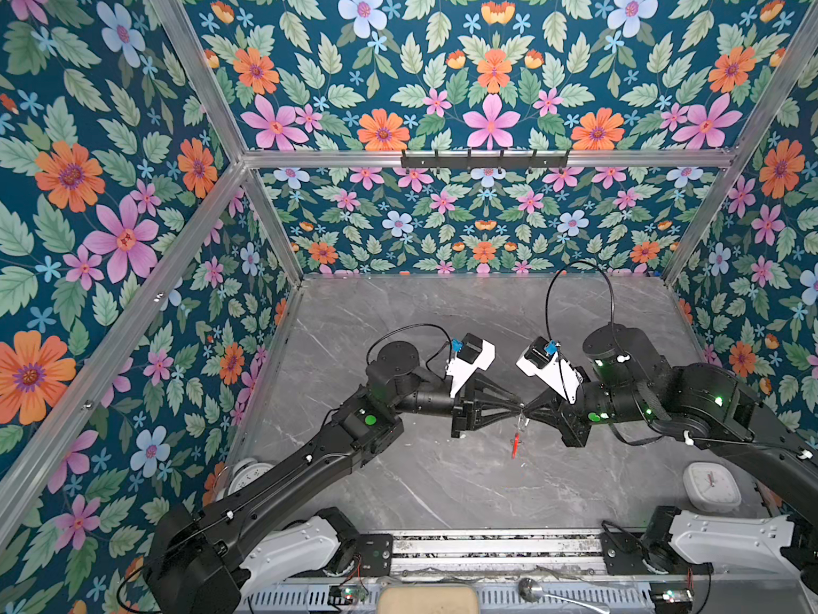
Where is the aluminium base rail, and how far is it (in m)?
(582, 553), 0.767 m
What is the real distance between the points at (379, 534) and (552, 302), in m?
0.75
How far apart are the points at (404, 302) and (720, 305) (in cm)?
87.0
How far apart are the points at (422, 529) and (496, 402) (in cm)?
40.3
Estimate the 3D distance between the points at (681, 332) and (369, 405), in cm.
92.2
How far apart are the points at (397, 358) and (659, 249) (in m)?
0.99
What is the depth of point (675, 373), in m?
0.47
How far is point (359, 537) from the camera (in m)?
0.70
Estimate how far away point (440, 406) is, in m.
0.58
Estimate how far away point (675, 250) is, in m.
1.19
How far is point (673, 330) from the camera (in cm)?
109.8
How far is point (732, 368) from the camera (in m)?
1.00
